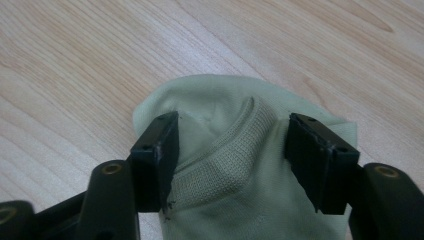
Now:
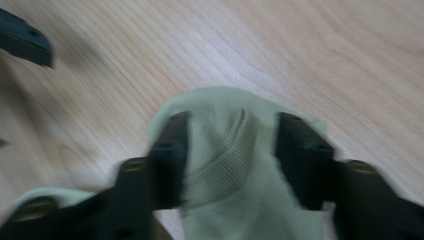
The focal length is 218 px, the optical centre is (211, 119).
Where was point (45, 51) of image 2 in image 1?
moved
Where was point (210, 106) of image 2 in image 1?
moved
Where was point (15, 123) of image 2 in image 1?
out of view
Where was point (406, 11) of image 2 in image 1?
out of view
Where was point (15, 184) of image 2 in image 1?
out of view
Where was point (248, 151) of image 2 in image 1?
moved
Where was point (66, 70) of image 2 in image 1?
out of view
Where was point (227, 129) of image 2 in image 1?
moved
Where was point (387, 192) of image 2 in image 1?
on the gripper
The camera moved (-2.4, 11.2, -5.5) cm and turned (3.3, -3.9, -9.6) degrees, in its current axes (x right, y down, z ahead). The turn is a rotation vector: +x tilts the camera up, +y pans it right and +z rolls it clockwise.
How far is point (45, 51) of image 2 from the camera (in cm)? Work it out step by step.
Match in image 1: it moved, so can't triangulate
Estimated depth ≈ 11.1 cm
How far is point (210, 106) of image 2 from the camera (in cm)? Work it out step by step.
Match in image 1: it moved, so can't triangulate
Estimated depth ≈ 12.7 cm
